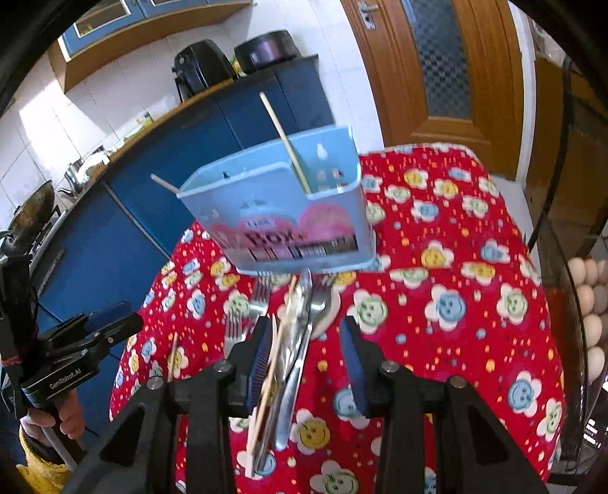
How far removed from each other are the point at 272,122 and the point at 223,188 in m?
0.883

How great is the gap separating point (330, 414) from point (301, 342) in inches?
2.86

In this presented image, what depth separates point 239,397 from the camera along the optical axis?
65 mm

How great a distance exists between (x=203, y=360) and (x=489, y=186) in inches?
17.89

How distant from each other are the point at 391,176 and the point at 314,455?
376 millimetres

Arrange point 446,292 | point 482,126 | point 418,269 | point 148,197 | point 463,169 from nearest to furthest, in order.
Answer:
point 446,292 < point 418,269 < point 463,169 < point 148,197 < point 482,126

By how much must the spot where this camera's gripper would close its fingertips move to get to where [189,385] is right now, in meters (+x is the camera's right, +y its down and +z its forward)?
(-0.042, 0.007, -0.062)

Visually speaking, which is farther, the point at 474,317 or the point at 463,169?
the point at 463,169

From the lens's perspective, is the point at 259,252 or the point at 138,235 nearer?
the point at 259,252

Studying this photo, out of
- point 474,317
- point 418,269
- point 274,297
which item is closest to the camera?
point 474,317

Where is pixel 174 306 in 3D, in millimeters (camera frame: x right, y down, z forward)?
(-197, 65, 311)

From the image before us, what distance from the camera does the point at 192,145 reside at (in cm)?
62.1

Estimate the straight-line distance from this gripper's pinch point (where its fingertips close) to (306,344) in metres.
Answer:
0.088

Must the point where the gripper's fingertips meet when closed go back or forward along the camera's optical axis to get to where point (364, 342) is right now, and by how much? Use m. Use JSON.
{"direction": "back", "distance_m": 0.030}

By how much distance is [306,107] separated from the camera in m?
1.042

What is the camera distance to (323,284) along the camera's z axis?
24.3 cm

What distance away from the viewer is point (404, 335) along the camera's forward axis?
0.185 meters

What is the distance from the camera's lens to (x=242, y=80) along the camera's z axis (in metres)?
0.667

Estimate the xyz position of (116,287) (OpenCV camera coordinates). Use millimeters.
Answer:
(-548, 70, 514)

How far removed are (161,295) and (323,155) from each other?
0.339m

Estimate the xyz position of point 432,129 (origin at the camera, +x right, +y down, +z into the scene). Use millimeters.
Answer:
(720, -757, 1006)

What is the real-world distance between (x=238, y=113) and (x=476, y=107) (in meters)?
1.168

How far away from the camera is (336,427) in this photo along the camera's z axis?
155mm

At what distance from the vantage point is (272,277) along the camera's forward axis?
27.5cm

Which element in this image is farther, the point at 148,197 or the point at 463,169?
the point at 148,197

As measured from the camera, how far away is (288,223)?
21.8 centimetres

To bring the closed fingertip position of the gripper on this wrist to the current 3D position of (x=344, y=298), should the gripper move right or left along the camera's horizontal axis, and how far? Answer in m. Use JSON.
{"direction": "right", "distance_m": 0.038}
